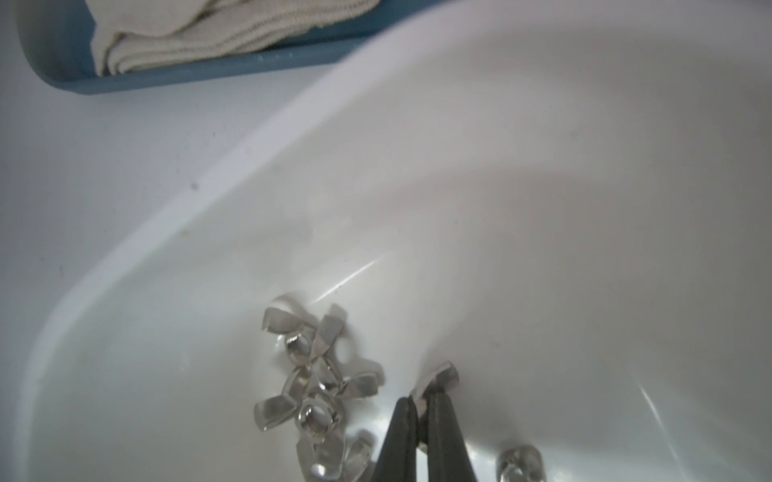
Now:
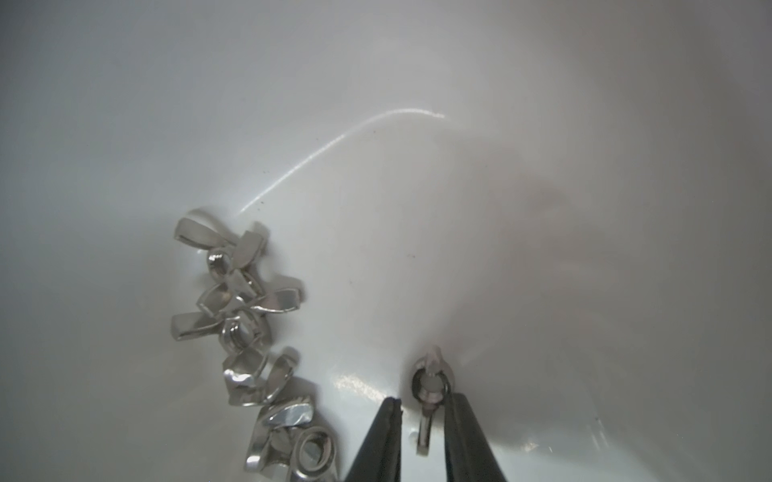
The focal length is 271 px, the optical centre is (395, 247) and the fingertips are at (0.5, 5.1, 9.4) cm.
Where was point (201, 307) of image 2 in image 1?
[283, 395]
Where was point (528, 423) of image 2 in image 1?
out of view
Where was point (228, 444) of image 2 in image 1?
out of view
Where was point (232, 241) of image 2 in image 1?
[311, 324]
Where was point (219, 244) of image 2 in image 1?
[298, 328]
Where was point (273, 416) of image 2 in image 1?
out of view
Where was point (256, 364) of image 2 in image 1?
[339, 454]
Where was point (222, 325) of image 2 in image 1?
[299, 409]
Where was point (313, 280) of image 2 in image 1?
[390, 363]
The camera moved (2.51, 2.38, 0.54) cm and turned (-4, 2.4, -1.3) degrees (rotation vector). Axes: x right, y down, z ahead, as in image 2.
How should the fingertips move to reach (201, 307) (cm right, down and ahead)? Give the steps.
Match in image 1: (283, 395)
Lens distortion: small
Corrected for the turn = (283, 395) rotated by (4, -2.4, 1.3) degrees = (271, 371)
Parallax in x = 271 − 201 = 70 px
Pixels from centre = 271 − 395 = -124 px
Depth = (focal length × move right − pixels from centre × move ahead) ÷ parallax = (271 × 2.51 − (-124) × 0.54) ÷ 70 = (680.21 − (-66.96)) ÷ 70 = 747.17 ÷ 70 = 10.7 cm
Right of the camera ≈ -7.7 cm
Down from the camera ≈ 2.2 cm
Offset = (right, down, depth) − fingertips = (-7.7, 2.2, 10.7) − (0.5, 5.1, 9.4) = (-8.2, -2.9, 1.3) cm
Between the fingers? no
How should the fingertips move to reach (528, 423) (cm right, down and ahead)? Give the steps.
Match in image 1: out of view, so can't triangulate
Depth ≈ 9.6 cm
Right of the camera ≈ 4.7 cm
Down from the camera ≈ 5.8 cm
Offset = (right, down, depth) − fingertips = (4.7, 5.8, 9.6) − (0.5, 5.1, 9.4) = (4.2, 0.7, 0.2) cm
Between the fingers? maybe
